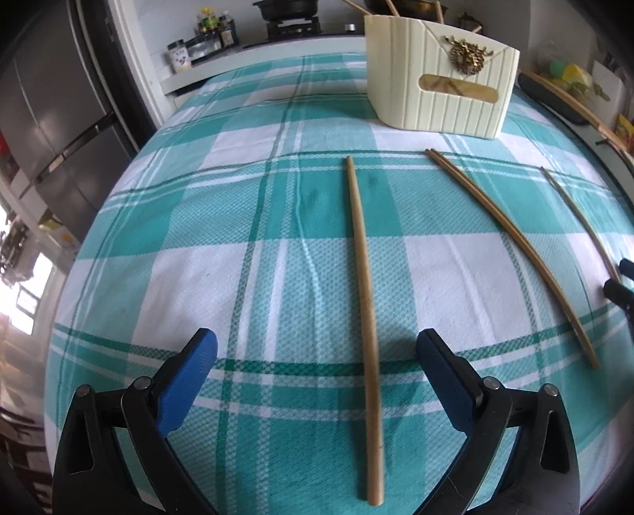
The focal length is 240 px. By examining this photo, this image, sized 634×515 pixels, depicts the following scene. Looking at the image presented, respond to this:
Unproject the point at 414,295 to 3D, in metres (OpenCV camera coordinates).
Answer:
(0.054, 0.018, 0.125)

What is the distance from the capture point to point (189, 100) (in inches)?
16.02

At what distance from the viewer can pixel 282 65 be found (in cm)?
45.2

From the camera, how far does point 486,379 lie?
6.3 centimetres

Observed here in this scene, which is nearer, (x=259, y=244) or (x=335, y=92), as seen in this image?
(x=259, y=244)

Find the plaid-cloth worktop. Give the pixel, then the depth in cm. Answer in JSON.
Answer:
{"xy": [222, 254], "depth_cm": 15.4}

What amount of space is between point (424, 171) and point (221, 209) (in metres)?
0.17

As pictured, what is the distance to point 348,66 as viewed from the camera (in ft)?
1.28

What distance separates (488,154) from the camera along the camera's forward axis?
0.19 m

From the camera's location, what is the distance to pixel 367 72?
243mm

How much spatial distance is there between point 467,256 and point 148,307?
0.699ft

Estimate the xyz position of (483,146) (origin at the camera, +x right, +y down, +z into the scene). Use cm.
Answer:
(18.5, -12.7, 20.0)

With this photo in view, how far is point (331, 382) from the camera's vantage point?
10.6 centimetres

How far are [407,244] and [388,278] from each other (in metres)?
0.03

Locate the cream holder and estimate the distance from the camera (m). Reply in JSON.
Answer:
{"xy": [436, 87], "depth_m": 0.171}

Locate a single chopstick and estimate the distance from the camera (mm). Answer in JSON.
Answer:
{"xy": [363, 269], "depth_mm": 134}

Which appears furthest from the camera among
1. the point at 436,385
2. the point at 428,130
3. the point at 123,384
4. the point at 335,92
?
the point at 335,92

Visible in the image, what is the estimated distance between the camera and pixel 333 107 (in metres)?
0.26

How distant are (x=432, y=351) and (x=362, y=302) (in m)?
0.04
